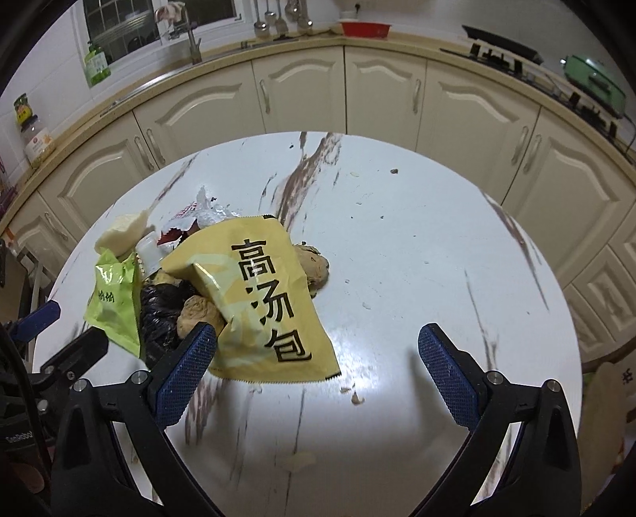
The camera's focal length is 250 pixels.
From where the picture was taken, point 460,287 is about 14.9 centimeters away.
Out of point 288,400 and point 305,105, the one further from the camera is point 305,105.
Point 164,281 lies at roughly 13.3 centimeters from the camera.
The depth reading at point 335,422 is 10.9 centimeters.
